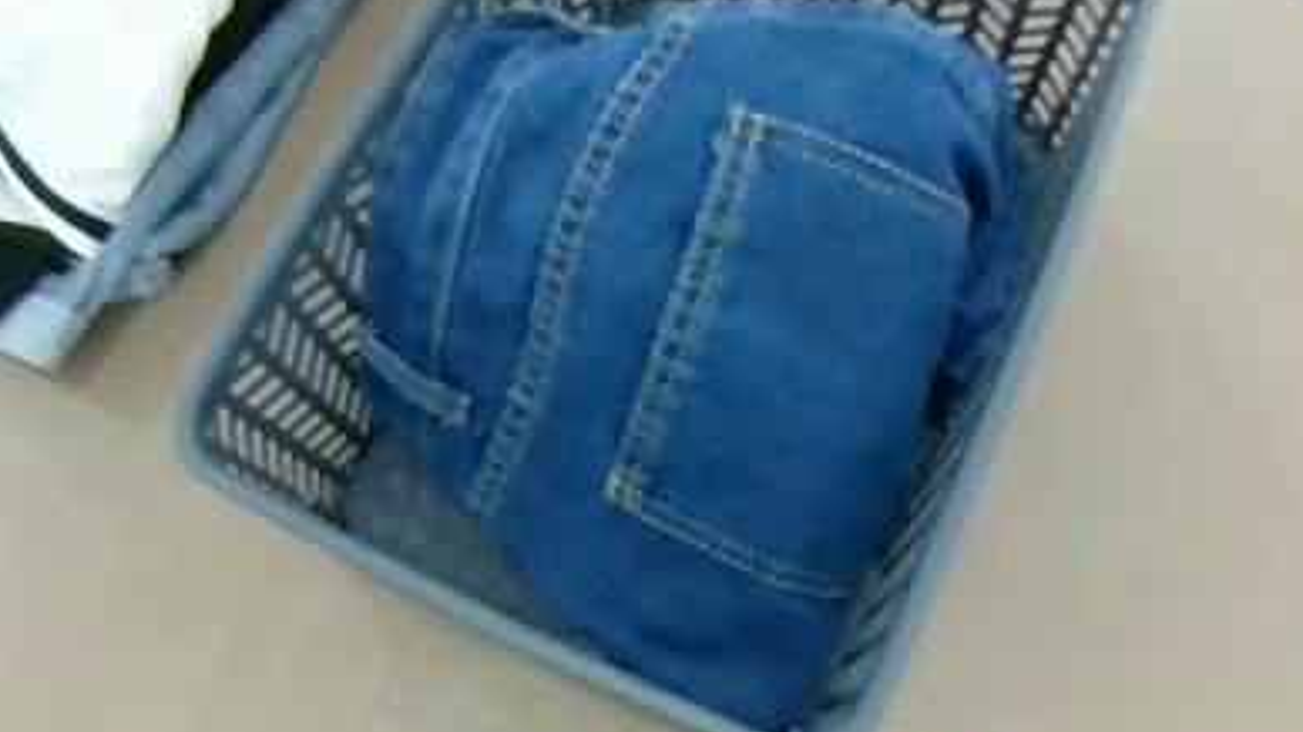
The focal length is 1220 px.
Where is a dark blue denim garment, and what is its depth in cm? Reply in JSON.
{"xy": [696, 253], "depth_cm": 35.0}
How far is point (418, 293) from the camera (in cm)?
38.8
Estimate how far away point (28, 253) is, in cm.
47.8
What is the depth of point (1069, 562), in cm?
44.5
